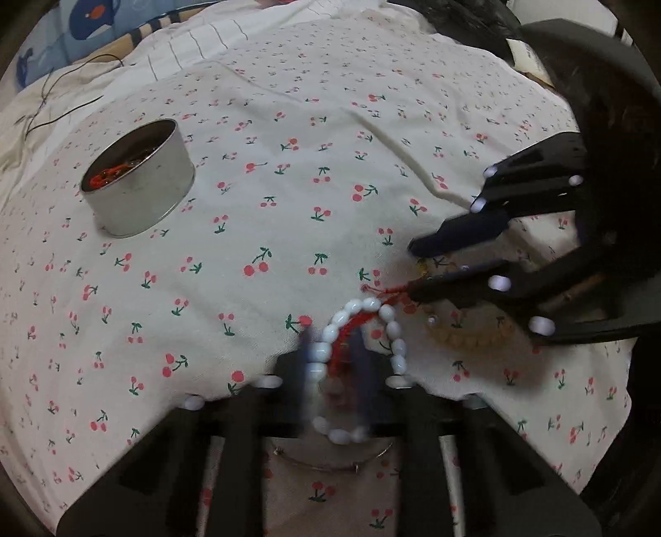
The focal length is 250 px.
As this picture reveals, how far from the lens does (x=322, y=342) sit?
116mm

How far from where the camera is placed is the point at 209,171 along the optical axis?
18.1cm

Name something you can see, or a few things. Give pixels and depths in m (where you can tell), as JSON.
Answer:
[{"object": "cherry-print sheet", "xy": [289, 174], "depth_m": 0.167}, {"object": "white bracelet", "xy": [364, 306]}]

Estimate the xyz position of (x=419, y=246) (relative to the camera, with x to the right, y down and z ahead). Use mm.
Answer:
(51, -13, 136)

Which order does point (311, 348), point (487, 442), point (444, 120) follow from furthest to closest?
1. point (444, 120)
2. point (311, 348)
3. point (487, 442)

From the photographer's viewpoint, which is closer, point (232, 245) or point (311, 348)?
point (311, 348)

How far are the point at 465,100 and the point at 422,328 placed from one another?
1.023ft

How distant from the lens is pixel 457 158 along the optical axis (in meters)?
0.186

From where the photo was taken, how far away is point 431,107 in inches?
9.06

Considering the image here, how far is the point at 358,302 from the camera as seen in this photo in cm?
13.3

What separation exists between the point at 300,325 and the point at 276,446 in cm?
6.3

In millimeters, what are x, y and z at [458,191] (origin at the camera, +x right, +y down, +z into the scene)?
(97, -58, 167)

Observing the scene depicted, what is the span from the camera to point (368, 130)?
184 mm

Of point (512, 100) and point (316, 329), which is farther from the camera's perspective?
point (512, 100)

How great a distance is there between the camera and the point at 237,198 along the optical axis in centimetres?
15.9

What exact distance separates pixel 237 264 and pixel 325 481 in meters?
0.121

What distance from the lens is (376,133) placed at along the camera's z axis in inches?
7.16
